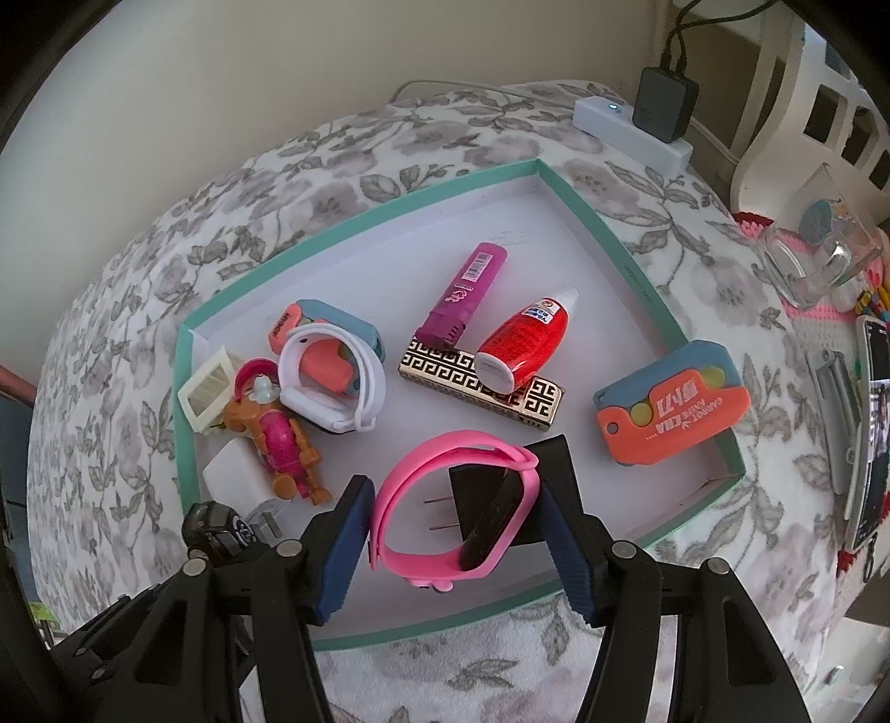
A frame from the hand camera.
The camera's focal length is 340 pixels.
Query: If the image is cropped to the columns between its left edge and the car located at (220, 529)'s center, is the purple tube located at (465, 295)'s center inside the crop?
Result: no
Query: Consider two statements: the cream clip located at (209, 392) is to the right of the purple tube located at (465, 295), and the cream clip located at (209, 392) is to the left of the purple tube located at (465, 295). Which statement holds, the first claim or the second claim?
Result: the second claim
Query: A hand sweeping in sideways from the left side of the frame would come level with which one first, the red bottle located at (520, 345) or the cream clip located at (209, 392)?
Result: the cream clip
